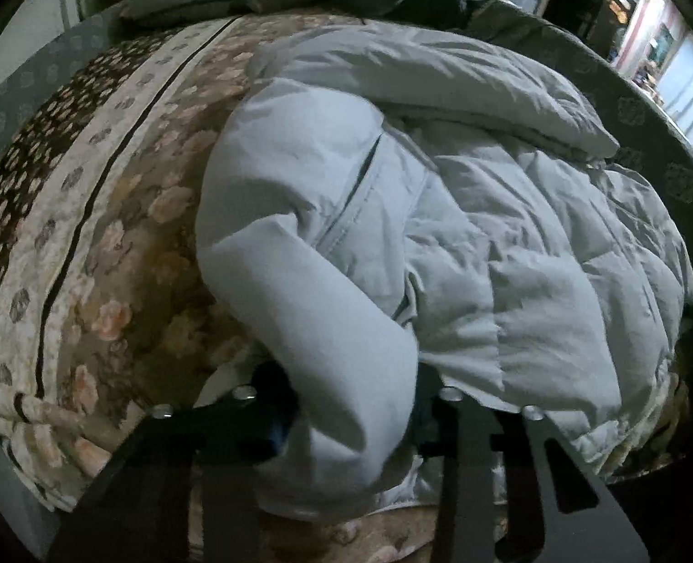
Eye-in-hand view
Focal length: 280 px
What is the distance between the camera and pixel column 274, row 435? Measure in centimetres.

6.3

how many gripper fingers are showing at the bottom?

two

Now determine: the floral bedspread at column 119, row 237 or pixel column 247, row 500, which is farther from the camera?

floral bedspread at column 119, row 237

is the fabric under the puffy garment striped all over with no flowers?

no, it has a floral pattern with flowers on it.

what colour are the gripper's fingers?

they're black.

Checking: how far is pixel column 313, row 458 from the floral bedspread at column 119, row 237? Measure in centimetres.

28.0

